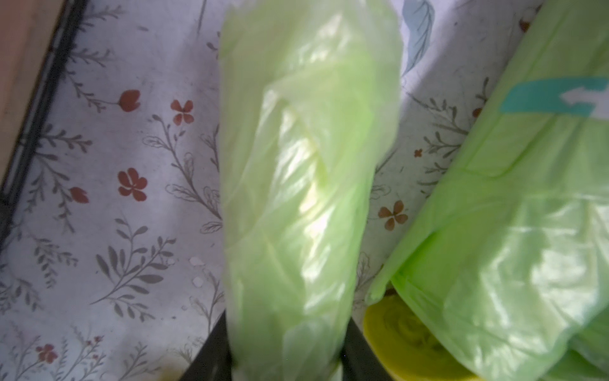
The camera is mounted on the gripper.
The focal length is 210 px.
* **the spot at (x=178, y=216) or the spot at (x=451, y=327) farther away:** the spot at (x=178, y=216)
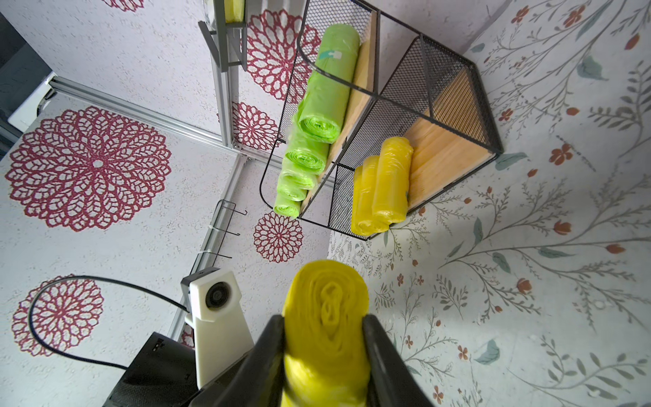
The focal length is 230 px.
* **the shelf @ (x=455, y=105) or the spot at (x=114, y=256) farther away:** the spot at (x=114, y=256)
